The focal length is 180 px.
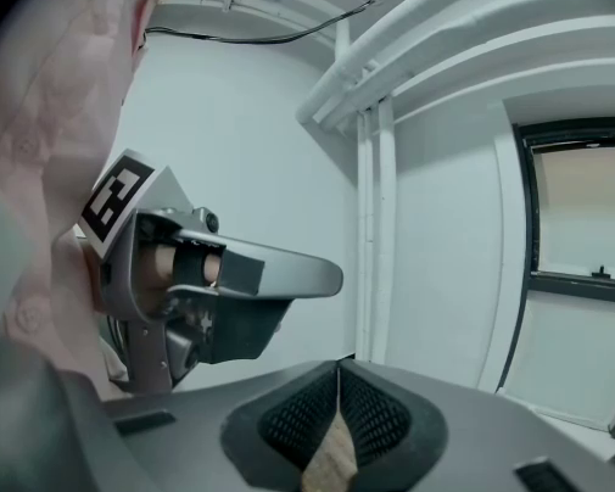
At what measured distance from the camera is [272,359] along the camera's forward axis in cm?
114.9

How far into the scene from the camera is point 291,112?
1.244 m

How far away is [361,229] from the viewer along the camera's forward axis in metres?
1.095

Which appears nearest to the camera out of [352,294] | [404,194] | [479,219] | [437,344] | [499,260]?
[499,260]

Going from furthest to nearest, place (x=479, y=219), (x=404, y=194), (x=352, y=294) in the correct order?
(x=352, y=294) > (x=404, y=194) > (x=479, y=219)

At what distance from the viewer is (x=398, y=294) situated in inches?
42.06

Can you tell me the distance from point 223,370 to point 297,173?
4.573 feet

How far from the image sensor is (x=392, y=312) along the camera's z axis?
43.55 inches

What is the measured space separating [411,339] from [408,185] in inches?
38.68

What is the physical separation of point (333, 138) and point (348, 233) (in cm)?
77.5

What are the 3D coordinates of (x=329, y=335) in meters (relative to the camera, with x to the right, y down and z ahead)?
(0.158, 0.703, 1.342)

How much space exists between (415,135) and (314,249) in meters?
1.005

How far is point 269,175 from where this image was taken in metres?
1.186

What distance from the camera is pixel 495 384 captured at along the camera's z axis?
17.90 inches

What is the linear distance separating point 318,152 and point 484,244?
1.218 metres

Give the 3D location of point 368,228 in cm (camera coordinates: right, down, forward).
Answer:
(35.4, -10.9, 105.0)

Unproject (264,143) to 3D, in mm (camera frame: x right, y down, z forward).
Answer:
(-292, -676, 1171)

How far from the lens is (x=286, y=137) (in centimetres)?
123.4

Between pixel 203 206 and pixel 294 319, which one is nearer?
pixel 203 206

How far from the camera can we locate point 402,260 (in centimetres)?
105.8

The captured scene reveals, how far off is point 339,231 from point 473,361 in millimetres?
1203

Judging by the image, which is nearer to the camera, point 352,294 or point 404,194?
point 404,194

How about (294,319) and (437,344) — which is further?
(294,319)
